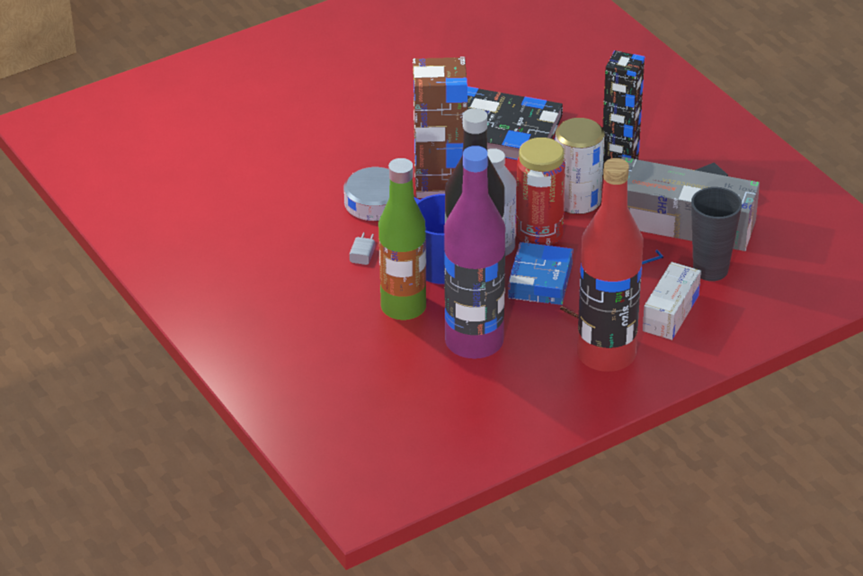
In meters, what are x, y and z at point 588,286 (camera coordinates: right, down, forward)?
(0.195, -0.002, 3.019)

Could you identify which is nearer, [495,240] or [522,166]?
[495,240]

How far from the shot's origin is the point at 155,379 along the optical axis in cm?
421.2

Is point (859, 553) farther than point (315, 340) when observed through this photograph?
Yes

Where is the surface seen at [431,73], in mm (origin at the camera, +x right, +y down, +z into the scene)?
(1, -288, 3263)

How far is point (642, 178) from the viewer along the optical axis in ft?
10.784

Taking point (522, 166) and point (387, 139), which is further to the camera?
point (387, 139)

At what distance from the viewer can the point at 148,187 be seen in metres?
3.389

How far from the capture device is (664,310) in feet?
10.219

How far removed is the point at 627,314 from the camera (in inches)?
119.66

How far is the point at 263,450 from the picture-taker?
117.68 inches

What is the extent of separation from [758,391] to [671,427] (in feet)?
0.590

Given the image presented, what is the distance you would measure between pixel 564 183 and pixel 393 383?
0.377 meters

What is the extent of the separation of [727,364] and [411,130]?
2.115 ft

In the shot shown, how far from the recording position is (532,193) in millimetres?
3218

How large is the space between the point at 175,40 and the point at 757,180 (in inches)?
75.36

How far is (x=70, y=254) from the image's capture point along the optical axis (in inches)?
176.08
